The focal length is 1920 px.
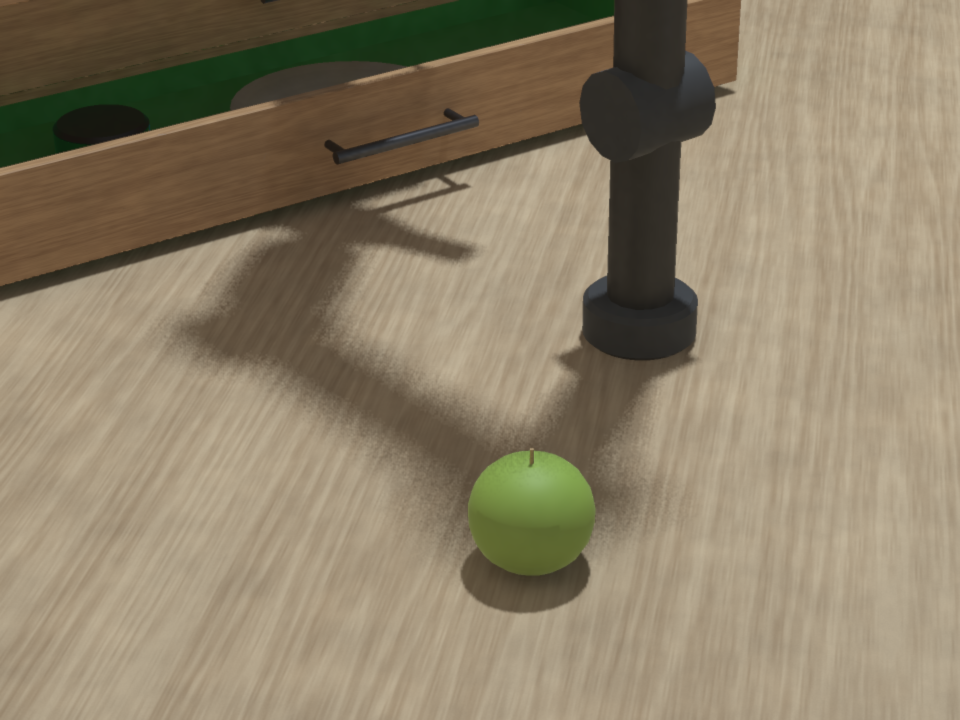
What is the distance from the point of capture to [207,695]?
1.091 m

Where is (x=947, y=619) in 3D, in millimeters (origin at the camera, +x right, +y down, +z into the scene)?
(279, 155, 1146)

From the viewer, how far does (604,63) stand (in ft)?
5.787

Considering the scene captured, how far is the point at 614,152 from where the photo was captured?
1.351 m

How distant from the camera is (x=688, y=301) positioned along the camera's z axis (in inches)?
56.13

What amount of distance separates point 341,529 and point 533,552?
0.147 meters

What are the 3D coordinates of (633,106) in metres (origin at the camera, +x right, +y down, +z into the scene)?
(0.106, -0.174, 1.318)

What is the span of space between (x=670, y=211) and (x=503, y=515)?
0.333 meters

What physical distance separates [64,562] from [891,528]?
526 millimetres

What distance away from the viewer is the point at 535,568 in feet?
3.810

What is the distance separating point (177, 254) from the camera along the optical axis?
158.0 centimetres

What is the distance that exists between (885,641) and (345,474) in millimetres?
377

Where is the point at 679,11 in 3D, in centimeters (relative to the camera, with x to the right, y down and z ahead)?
(13.6, -23.8, 131.0)

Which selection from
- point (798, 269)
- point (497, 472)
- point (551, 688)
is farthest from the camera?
point (798, 269)

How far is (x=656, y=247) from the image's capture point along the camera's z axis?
1.391 metres

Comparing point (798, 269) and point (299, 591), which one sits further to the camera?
point (798, 269)

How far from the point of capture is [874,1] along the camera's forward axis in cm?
210.6

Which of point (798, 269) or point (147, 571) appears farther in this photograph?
point (798, 269)

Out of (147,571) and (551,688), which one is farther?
(147,571)

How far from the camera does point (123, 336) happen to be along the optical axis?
145.9 cm

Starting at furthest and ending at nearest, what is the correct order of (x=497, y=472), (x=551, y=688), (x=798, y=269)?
(x=798, y=269) > (x=497, y=472) > (x=551, y=688)

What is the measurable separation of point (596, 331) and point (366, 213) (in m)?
0.308

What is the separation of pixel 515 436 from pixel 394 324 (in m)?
0.187
